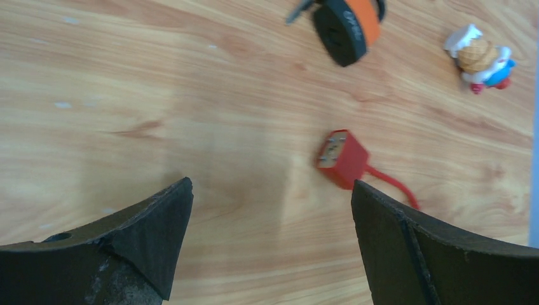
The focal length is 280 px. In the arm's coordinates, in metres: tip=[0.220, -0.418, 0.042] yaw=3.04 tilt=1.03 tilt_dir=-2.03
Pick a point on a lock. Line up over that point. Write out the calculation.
Lock: pixel (347, 19)
Going straight down, the gripper lands at: (248, 183)
Offset right in the picture ≈ 0.056 m
Offset up in the picture ≈ 0.109 m
Picture right, in the arm's axes = (cos(yaw), sin(yaw)) = (cos(3.04), sin(3.04)) = (-0.995, 0.101)
Picture up, in the arm's axes = (-sin(yaw), cos(yaw)) = (-0.101, -0.995)
Move = offset right × picture right + offset up × picture up = 0.056 × (-0.995, 0.101) + 0.109 × (-0.101, -0.995) = (-0.067, -0.103) m
Goal = tip + move = (0.220, -0.418) + (-0.067, -0.103) = (0.153, -0.521) m
Length of the move = √((-0.067)² + (-0.103)²) = 0.123 m
Already lined up (within 0.02 m)? 0.123 ≥ 0.02, so no
